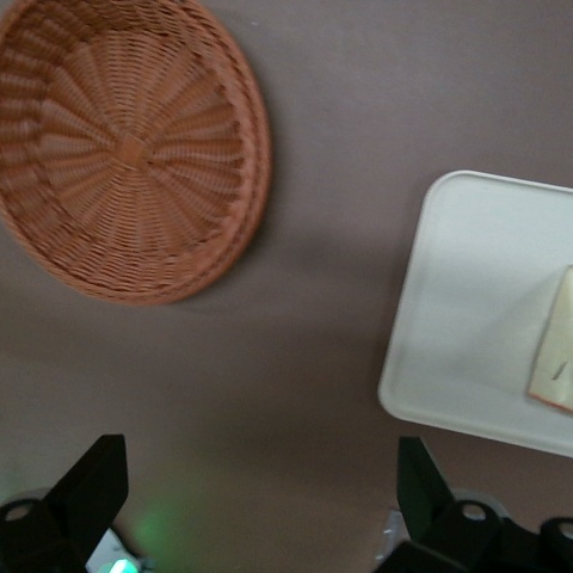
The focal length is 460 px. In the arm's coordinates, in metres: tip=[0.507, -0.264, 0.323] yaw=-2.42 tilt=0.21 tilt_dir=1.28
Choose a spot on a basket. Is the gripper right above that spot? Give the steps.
Basket: pixel (123, 142)
Spot straight below the gripper: (341, 258)
Offset right in the image: about -0.216 m
Offset up in the image: about 0.117 m
Image right, in the arm's axes = (cos(yaw), sin(yaw)) = (cos(-2.42), sin(-2.42)) = (-0.751, -0.661)
Image up, in the arm's axes = (-sin(yaw), cos(yaw)) = (0.661, -0.751)
Move = offset right * image right + offset up * image up = -0.216 * (-0.751, -0.661) + 0.117 * (0.661, -0.751) = (0.240, 0.055) m
Target = tip + move = (0.507, -0.264) + (0.240, 0.055) = (0.747, -0.209) m
Distance to move = sqrt(0.240^2 + 0.055^2) = 0.246 m
Lined up (within 0.02 m)? 0.246 >= 0.02, so no
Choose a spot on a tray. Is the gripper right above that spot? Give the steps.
Tray: pixel (497, 241)
Spot straight below the gripper: (341, 258)
Offset right in the image: about 0.148 m
Offset up in the image: about 0.020 m
Image right, in the arm's axes = (cos(yaw), sin(yaw)) = (cos(-2.42), sin(-2.42)) = (-0.751, -0.661)
Image up, in the arm's axes = (-sin(yaw), cos(yaw)) = (0.661, -0.751)
Move = offset right * image right + offset up * image up = 0.148 * (-0.751, -0.661) + 0.020 * (0.661, -0.751) = (-0.098, -0.113) m
Target = tip + move = (0.507, -0.264) + (-0.098, -0.113) = (0.409, -0.377) m
Distance to move = sqrt((-0.098)^2 + (-0.113)^2) = 0.150 m
Lined up (within 0.02 m)? 0.150 >= 0.02, so no
